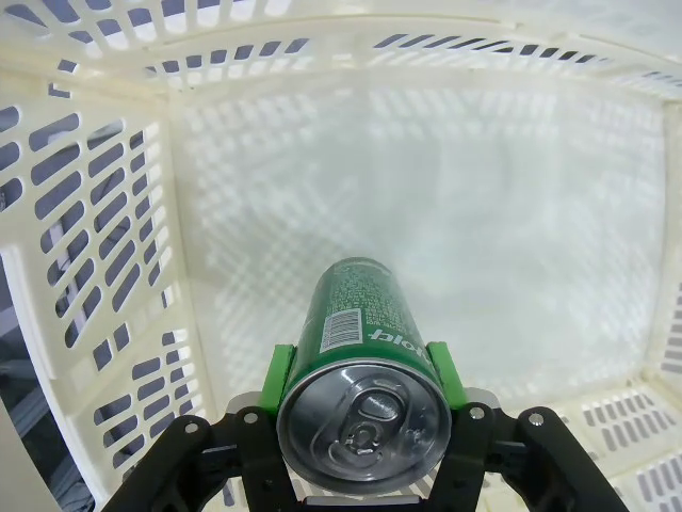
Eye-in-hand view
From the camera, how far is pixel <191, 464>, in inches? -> approximately 3.4 in
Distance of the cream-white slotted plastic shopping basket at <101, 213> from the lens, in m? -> approximately 0.141 m
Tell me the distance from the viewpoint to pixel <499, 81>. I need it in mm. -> approximately 199 mm
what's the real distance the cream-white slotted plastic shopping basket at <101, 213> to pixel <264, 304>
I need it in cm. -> approximately 11.6 cm
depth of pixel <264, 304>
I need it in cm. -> approximately 23.2 cm
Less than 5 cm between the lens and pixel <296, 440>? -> no
